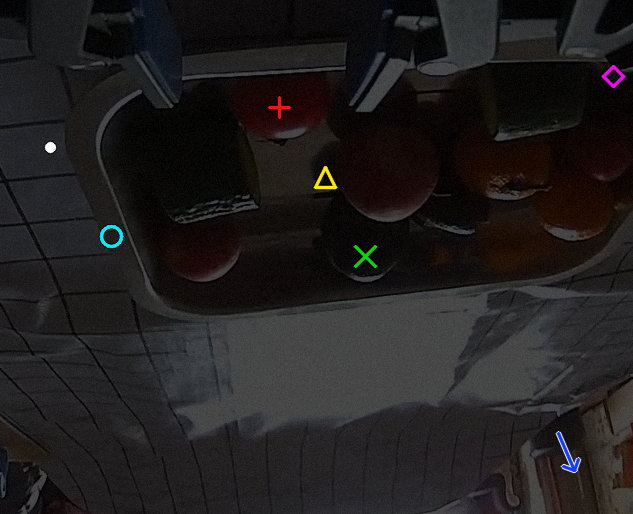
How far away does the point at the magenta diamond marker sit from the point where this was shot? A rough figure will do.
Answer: Around 10 inches
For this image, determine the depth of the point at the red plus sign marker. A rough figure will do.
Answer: Around 8 inches
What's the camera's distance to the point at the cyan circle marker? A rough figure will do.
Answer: Around 10 inches
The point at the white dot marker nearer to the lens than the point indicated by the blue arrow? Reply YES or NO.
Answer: YES
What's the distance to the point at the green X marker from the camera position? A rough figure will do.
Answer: Around 12 inches
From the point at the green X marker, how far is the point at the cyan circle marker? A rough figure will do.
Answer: Around 4 inches
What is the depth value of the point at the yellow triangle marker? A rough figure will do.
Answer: Around 12 inches
